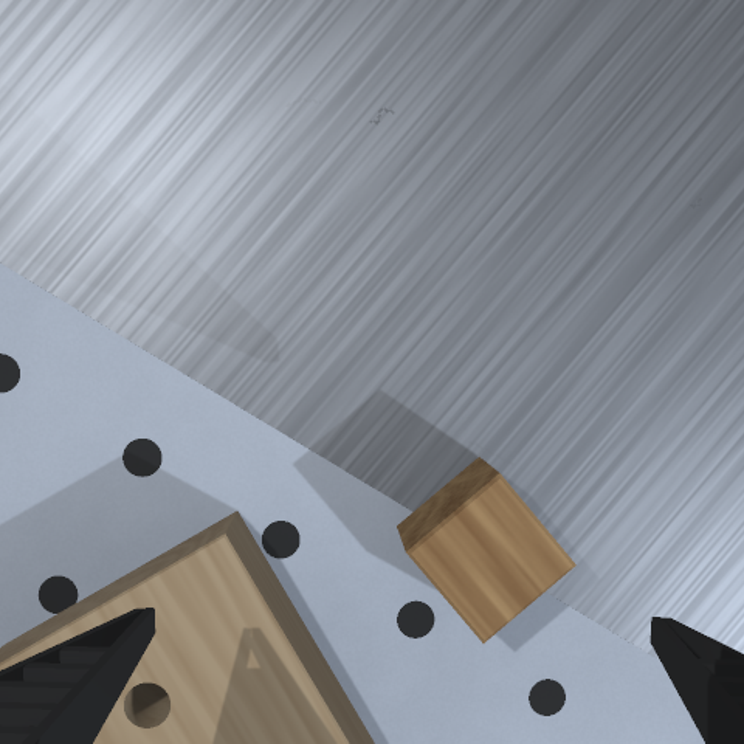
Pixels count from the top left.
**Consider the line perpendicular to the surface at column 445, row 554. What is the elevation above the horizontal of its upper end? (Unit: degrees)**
90

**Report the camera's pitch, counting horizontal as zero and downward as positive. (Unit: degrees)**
86

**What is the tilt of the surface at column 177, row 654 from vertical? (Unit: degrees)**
90

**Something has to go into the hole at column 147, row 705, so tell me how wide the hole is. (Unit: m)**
0.01

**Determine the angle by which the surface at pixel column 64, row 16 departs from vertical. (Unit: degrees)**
90

